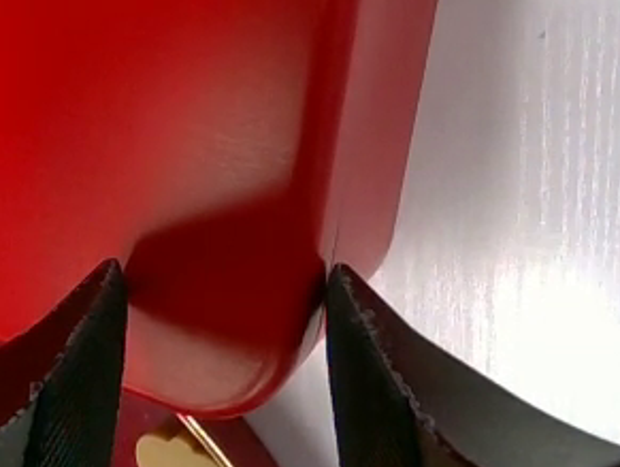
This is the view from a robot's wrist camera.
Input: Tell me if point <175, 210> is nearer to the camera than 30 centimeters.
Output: yes
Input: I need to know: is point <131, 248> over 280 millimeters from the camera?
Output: no
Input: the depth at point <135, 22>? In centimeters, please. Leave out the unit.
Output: 13
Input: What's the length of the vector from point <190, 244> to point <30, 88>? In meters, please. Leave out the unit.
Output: 0.04
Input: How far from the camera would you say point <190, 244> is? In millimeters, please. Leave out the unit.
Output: 143
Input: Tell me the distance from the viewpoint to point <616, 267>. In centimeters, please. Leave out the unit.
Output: 19
